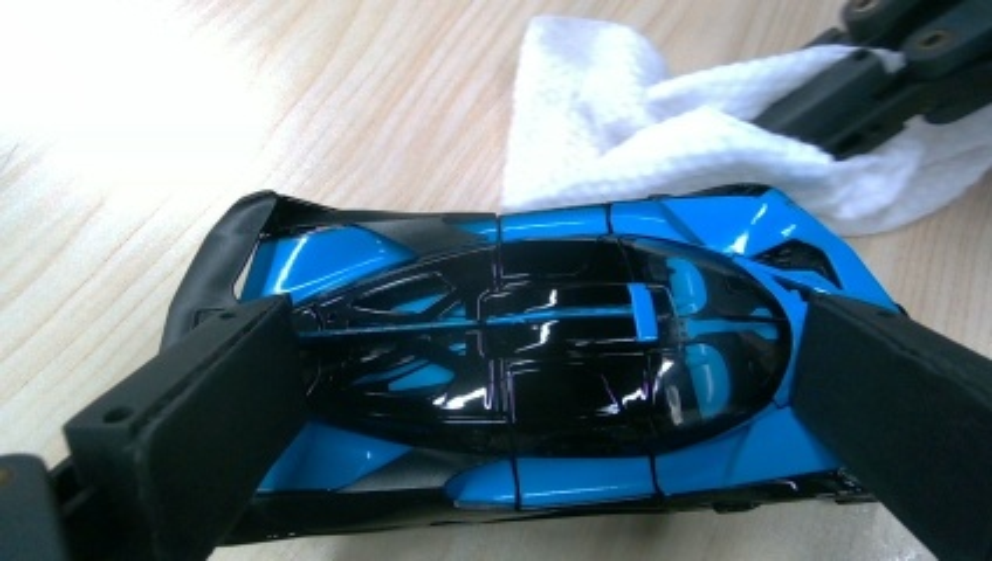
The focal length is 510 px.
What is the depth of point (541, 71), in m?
0.155
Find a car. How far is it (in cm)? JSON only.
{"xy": [548, 349], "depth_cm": 8.4}
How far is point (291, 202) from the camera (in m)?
0.106
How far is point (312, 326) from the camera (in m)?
0.090
